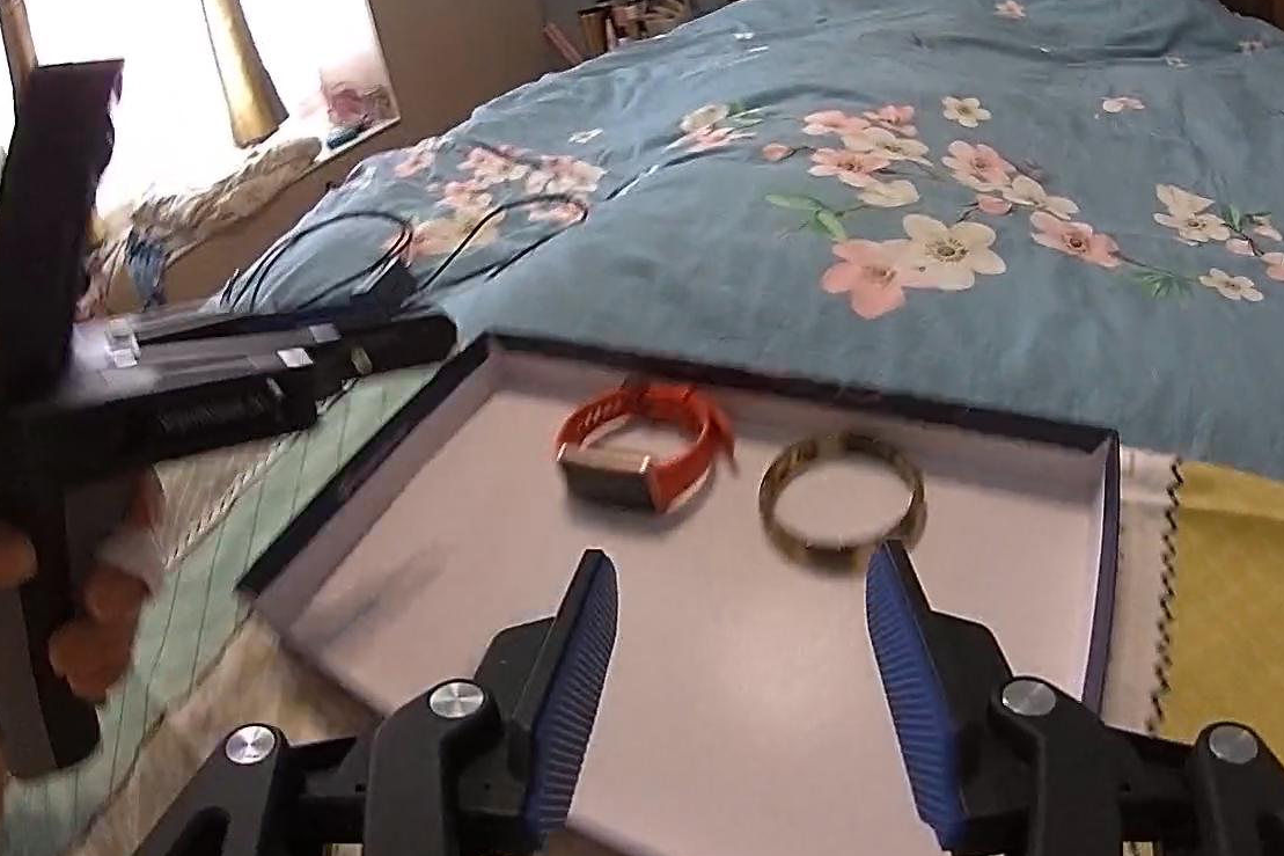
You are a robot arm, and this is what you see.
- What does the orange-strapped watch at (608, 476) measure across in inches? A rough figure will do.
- 3 inches.
